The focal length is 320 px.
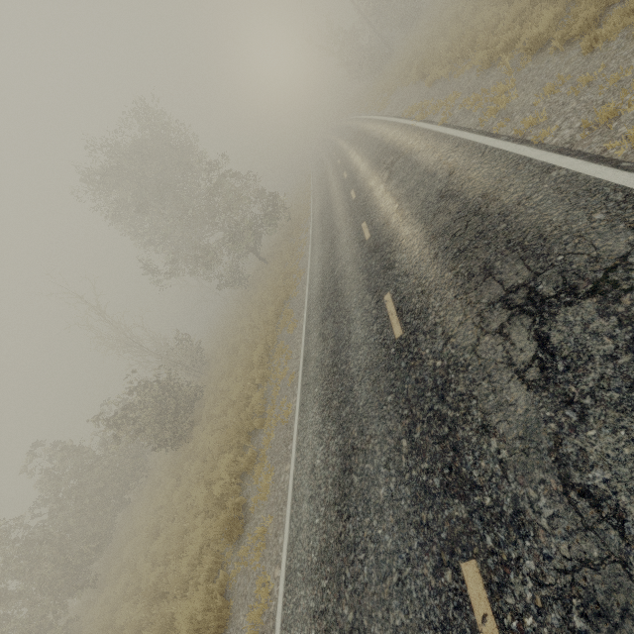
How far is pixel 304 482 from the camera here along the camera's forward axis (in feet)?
20.3

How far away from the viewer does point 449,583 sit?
3.10 metres

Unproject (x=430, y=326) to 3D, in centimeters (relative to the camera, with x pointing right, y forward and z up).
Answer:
(191, 533, -16)

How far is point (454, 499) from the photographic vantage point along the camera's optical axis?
3484 millimetres

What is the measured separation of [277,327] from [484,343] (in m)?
11.3

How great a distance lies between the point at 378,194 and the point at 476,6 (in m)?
10.9

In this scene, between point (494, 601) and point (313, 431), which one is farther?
point (313, 431)

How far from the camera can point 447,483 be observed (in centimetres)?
364

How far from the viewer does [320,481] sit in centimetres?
573

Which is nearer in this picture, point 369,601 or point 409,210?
point 369,601

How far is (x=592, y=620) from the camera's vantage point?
2240 mm

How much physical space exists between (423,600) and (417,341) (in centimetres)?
336

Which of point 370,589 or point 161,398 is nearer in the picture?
point 370,589

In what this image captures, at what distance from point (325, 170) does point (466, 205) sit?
2395cm

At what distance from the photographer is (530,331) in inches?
150

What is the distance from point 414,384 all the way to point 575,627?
2903 millimetres

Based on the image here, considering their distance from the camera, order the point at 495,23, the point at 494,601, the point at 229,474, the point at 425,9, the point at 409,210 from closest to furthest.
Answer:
1. the point at 494,601
2. the point at 409,210
3. the point at 229,474
4. the point at 495,23
5. the point at 425,9

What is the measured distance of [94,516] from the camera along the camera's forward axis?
18.9 meters

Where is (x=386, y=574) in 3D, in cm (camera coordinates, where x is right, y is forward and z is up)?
(82, 371, -300)

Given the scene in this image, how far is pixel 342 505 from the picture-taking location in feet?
16.1

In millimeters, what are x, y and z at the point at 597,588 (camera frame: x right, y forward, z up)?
(2037, 2299, -1972)

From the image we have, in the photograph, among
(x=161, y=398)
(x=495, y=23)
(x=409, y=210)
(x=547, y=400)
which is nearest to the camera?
(x=547, y=400)
